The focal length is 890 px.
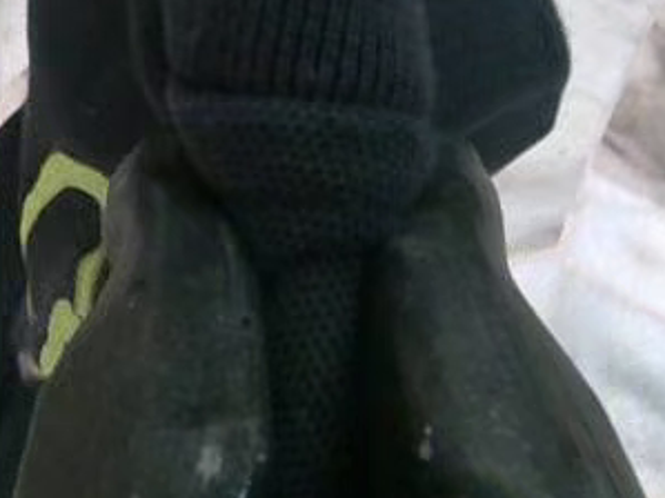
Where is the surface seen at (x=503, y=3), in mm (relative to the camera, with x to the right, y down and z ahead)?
(21, -30, 109)

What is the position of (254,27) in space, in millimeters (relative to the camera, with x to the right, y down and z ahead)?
(-6, -17, 66)

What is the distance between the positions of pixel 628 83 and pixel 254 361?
3.322 ft

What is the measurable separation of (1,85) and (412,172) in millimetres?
965

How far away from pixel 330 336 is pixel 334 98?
0.018m

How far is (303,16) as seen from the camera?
2.59 inches

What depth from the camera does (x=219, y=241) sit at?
2.71 inches

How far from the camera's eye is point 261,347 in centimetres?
6.5

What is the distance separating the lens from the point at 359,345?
0.070 meters

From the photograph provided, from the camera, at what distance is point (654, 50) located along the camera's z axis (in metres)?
1.031

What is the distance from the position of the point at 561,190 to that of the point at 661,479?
0.283 metres

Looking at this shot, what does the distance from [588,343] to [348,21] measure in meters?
0.810

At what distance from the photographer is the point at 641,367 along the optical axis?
32.80 inches

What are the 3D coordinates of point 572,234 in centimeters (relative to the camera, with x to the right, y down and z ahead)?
(22.8, -1.6, 89.7)

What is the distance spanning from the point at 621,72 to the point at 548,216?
8.68 inches

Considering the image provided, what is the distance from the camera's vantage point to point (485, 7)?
10.7 centimetres

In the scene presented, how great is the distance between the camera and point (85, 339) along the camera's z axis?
65 millimetres

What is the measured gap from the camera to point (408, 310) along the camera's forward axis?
66mm
